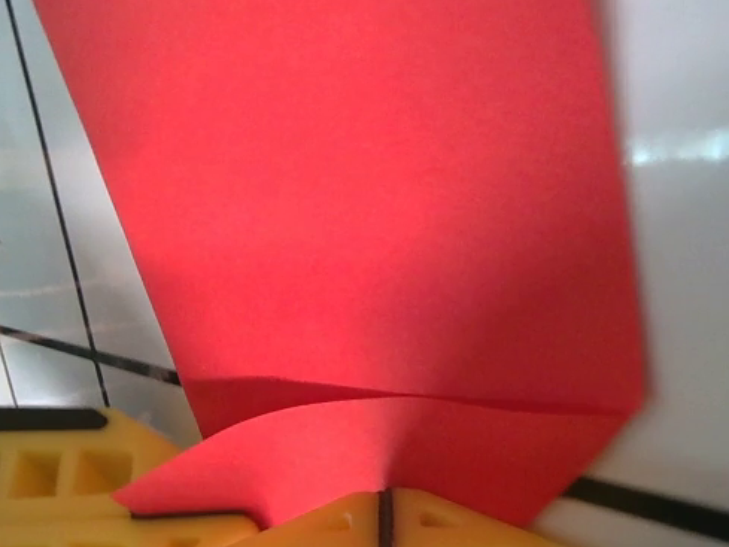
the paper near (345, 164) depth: 3 inches
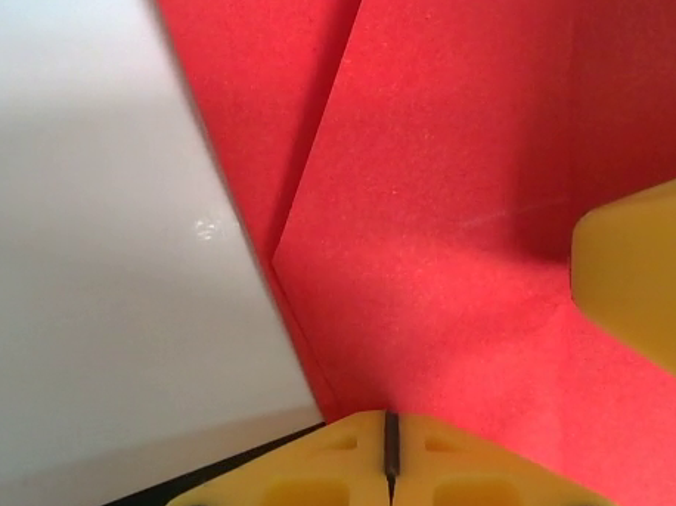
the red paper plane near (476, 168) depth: 4 inches
